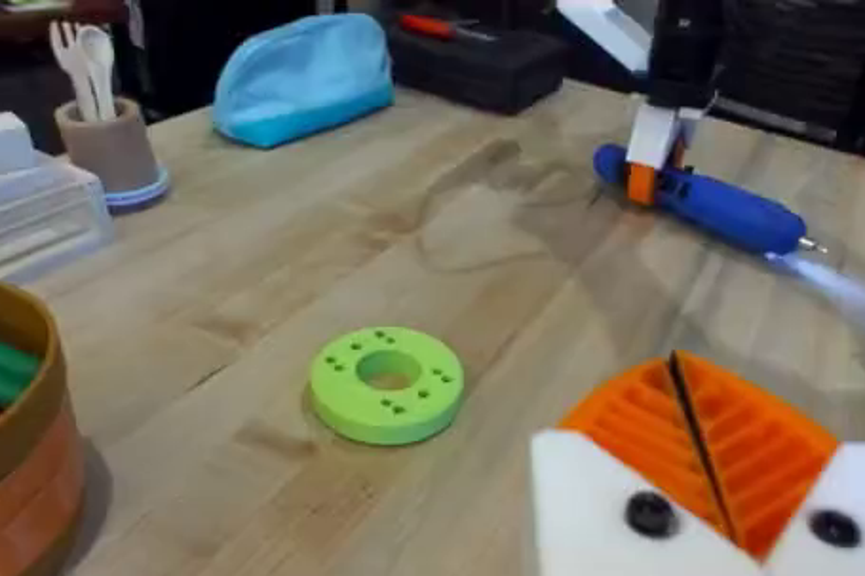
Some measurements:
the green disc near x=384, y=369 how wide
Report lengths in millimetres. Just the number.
85
